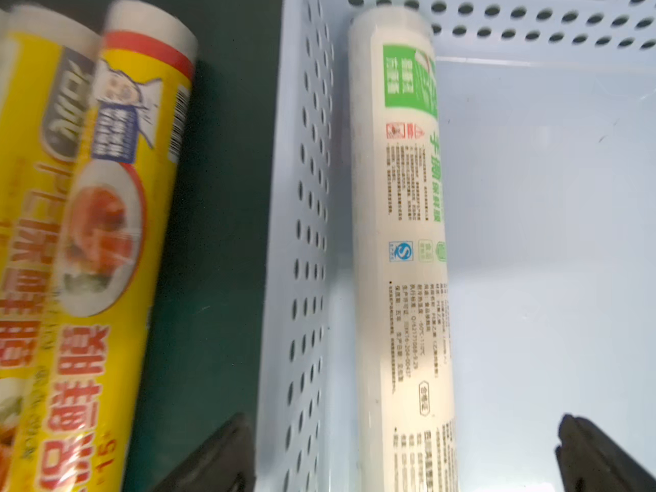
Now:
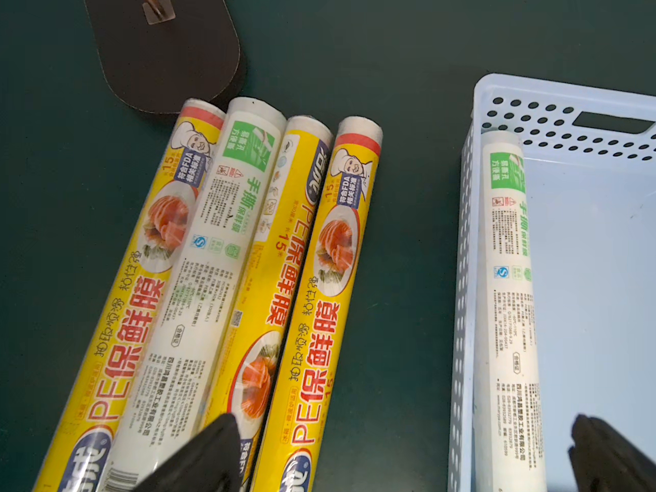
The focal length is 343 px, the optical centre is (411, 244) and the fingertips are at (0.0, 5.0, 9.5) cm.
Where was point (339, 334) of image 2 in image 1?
[127, 369]
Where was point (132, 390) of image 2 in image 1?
out of view
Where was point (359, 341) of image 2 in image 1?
[180, 368]
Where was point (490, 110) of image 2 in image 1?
out of view
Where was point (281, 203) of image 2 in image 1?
out of view
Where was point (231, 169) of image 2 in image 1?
out of view
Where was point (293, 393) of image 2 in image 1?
[26, 482]
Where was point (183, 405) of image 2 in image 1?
out of view
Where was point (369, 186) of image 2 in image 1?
[161, 121]
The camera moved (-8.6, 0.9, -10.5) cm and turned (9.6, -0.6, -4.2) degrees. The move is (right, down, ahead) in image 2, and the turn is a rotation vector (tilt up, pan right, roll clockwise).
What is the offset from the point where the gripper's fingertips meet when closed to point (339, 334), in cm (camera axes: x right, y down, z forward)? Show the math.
In image 1: (127, 369)
Lens distortion: small
Corrected for the turn = (127, 369) rotated by (-9.6, 0.6, 4.2) degrees = (101, 414)
Parallax in x = 101 - 339 = -238 px
Pixels from centre = 101 - 411 = -310 px
Depth = (focal length × move right - pixels from centre × move ahead) / parallax = (343 × (-8.6) - (-310) × (-10.5)) / (-238) = (-2949.8 - 3255) / (-238) = -6204.8 / (-238) = 26.1 cm
Right of the camera ≈ -5.5 cm
Down from the camera ≈ 6.4 cm
Offset = (right, down, depth) - fingertips = (-5.5, 6.4, 26.1) - (0.0, 5.0, 9.5) = (-5.5, 1.4, 16.6) cm
Would the fingertips close on that exact spot? no
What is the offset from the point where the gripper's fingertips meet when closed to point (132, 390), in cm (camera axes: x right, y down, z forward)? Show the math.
In image 1: out of view, so can't triangulate
Depth ≈ 22.3 cm
Right of the camera ≈ -18.3 cm
Down from the camera ≈ 8.9 cm
Offset = (right, down, depth) - fingertips = (-18.3, 8.9, 22.3) - (0.0, 5.0, 9.5) = (-18.3, 3.9, 12.8) cm
Would the fingertips close on that exact spot? no
